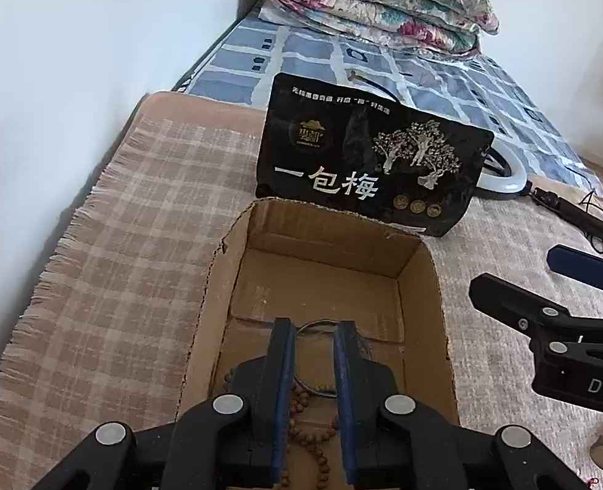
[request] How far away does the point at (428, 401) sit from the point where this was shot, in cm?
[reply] 25.5 centimeters
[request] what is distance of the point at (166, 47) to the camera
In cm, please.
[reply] 53.3 centimeters
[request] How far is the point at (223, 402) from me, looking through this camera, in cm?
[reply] 7.7 centimeters
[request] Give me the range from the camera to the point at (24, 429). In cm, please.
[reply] 20.1 centimeters
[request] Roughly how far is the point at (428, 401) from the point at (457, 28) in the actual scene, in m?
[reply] 1.113 meters
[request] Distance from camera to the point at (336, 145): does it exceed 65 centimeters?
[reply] No
